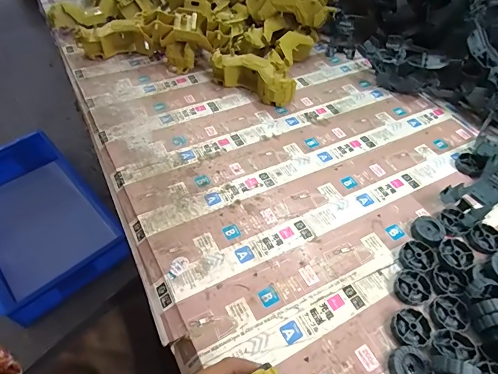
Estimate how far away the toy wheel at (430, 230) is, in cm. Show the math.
Edges: (410, 231), (445, 231)
Physical span ≈ 4.5 cm
Span in the image = 445 - 410 = 35 px
Focal length ≈ 350 px
Distance from the camera = focal length · physical span / span in the image = 350 · 4.5 / 35 = 45.0 cm
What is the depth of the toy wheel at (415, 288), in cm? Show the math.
Edges: (393, 287), (431, 287)
Physical span ≈ 4.4 cm
Span in the image = 431 - 393 = 38 px
Distance from the camera = focal length · physical span / span in the image = 350 · 4.4 / 38 = 40.5 cm
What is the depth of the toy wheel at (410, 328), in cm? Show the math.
Edges: (390, 328), (431, 328)
Physical span ≈ 4.4 cm
Span in the image = 431 - 390 = 41 px
Distance from the camera = focal length · physical span / span in the image = 350 · 4.4 / 41 = 37.6 cm
